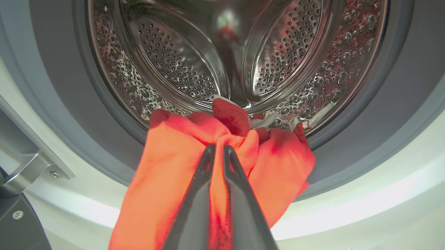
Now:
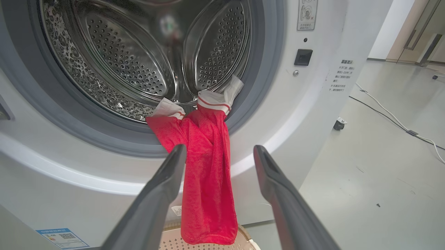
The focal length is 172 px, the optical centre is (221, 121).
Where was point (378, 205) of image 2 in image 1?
out of view
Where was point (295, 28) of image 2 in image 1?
out of view
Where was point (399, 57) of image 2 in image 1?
out of view
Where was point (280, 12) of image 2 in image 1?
out of view
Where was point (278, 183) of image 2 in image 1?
on the gripper
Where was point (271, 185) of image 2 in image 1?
on the gripper
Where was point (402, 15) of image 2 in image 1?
out of view
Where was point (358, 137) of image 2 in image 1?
out of view
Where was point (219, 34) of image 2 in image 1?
[287, 28]
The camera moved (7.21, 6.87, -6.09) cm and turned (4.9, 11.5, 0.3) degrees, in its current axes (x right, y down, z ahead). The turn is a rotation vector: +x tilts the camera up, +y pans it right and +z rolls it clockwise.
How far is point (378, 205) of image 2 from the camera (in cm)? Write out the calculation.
In image 1: out of view, so can't triangulate
Estimated depth ≈ 55.0 cm
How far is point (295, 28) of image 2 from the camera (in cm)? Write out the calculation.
In image 1: out of view, so can't triangulate
Estimated depth ≈ 19.6 cm
